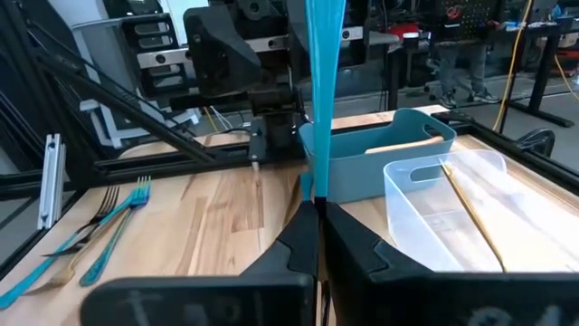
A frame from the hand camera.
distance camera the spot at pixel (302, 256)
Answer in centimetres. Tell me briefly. The estimated depth of the spot at pixel (302, 256) from the camera is 6.5 centimetres.
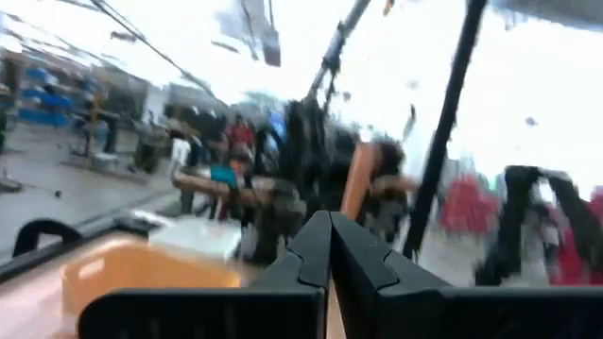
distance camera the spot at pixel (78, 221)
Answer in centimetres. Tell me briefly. The estimated depth of the spot at pixel (78, 221) from the camera is 278.9 centimetres.
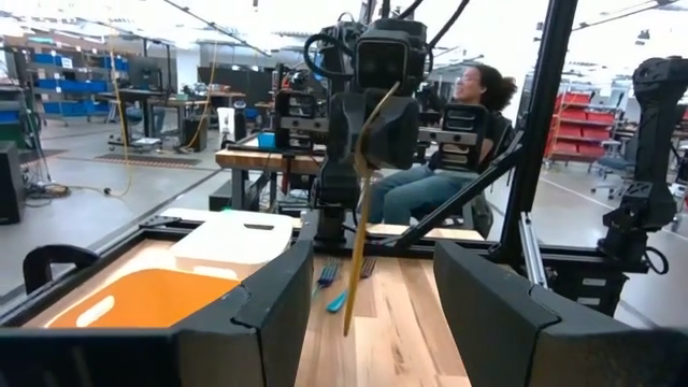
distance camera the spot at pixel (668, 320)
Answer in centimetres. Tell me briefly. The estimated depth of the spot at pixel (668, 320) from the camera is 211.0 centimetres.
